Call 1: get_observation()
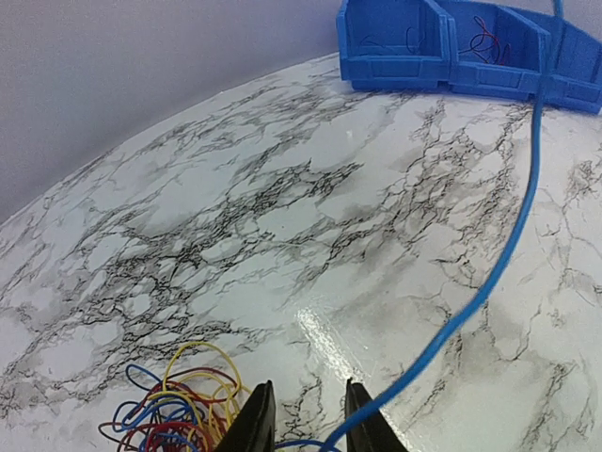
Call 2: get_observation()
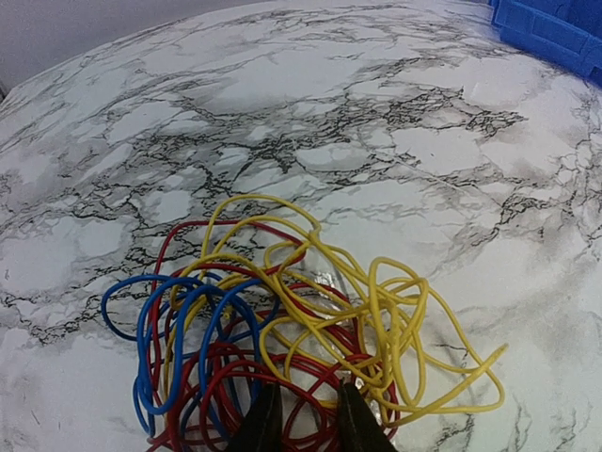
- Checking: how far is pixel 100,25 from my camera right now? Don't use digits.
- three hundred fifteen millimetres
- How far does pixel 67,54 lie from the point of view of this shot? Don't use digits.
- three hundred twenty-five millimetres
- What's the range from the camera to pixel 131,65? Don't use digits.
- two hundred sixty-one millimetres
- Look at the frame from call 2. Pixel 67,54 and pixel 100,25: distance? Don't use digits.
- seventy-two millimetres
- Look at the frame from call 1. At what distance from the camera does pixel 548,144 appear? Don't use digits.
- three hundred twelve millimetres
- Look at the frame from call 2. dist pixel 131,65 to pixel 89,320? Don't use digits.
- two hundred sixty-seven millimetres
